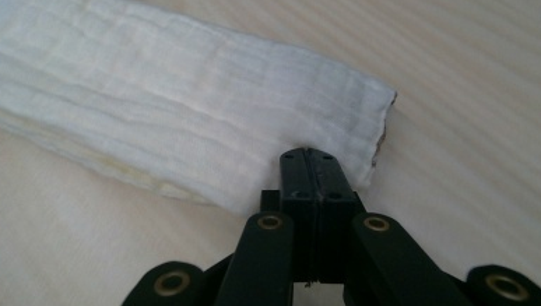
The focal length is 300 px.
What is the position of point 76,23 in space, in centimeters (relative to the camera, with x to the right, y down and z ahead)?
(-8.3, -5.6, 13.0)

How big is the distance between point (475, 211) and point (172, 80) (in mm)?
126

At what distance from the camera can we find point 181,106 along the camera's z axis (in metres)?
0.106

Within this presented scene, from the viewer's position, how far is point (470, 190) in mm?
119

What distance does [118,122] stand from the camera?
0.103m

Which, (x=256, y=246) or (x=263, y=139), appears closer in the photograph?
(x=256, y=246)

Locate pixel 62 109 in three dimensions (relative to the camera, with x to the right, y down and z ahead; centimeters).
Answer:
(-7.3, -1.5, 10.6)

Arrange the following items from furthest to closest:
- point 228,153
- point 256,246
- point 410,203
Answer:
point 410,203, point 228,153, point 256,246

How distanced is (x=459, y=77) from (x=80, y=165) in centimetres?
15.9

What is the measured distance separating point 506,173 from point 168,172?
0.130 metres

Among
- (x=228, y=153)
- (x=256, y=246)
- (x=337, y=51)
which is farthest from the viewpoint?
(x=337, y=51)

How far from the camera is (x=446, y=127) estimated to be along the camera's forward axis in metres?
0.127

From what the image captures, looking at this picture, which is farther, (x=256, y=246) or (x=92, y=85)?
(x=92, y=85)

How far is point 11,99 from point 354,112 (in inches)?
4.75

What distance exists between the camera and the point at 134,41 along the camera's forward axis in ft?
0.409

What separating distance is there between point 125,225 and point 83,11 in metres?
0.095

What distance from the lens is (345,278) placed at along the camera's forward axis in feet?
0.247

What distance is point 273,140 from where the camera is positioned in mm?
99

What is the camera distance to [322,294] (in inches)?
3.47

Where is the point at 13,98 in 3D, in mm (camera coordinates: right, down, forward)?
(-92, -20, 109)

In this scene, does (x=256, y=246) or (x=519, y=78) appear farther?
(x=519, y=78)

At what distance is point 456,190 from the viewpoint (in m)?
0.119

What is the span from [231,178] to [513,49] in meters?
0.145
